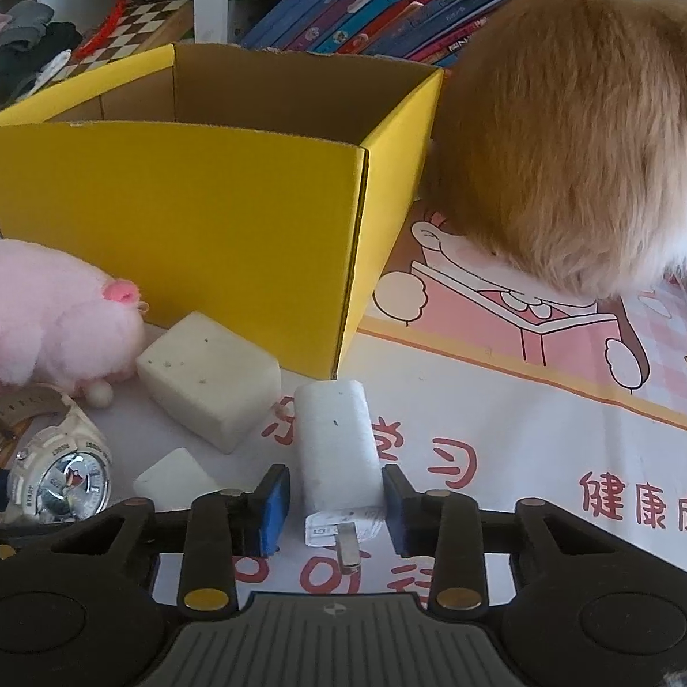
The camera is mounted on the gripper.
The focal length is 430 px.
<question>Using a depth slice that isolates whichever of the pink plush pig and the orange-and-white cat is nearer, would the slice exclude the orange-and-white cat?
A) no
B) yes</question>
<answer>B</answer>
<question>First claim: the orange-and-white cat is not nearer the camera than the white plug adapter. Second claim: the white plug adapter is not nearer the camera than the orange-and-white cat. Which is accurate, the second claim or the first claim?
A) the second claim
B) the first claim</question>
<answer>B</answer>
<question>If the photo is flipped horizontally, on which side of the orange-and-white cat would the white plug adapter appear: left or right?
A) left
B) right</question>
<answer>B</answer>
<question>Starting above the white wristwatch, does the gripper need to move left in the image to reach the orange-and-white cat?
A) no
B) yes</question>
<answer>A</answer>
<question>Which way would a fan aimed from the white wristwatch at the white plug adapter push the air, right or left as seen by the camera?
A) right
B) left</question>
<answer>A</answer>
